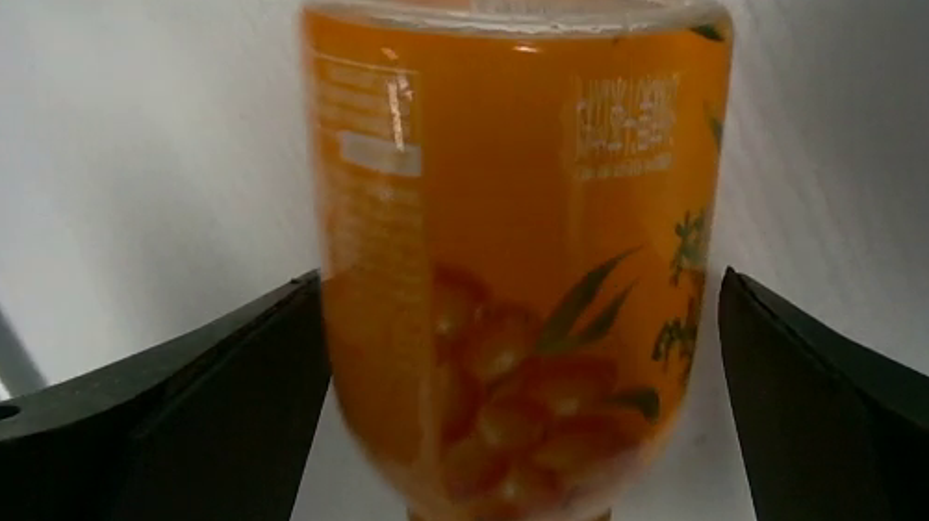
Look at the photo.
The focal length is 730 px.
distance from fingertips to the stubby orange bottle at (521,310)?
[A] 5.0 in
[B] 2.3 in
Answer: B
